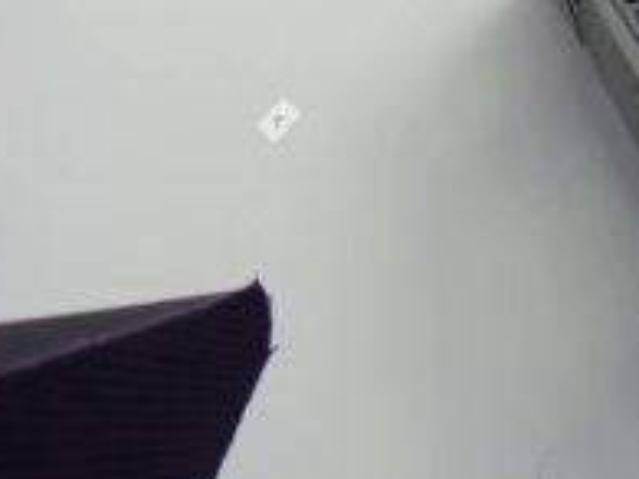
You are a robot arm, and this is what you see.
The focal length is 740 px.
What distance is the surface at [581, 250] from the camera at? Measure in centimeters. Answer: 25.5
Along the viewing direction, how far away is the surface at [86, 159]? Measure in centimeters. Answer: 39.7
At what distance from the camera does the surface at [457, 41] appear? Measure in centimeters. Answer: 30.6
Which is farther out, the surface at [466, 27] or the surface at [473, 441]? Answer: surface at [466, 27]
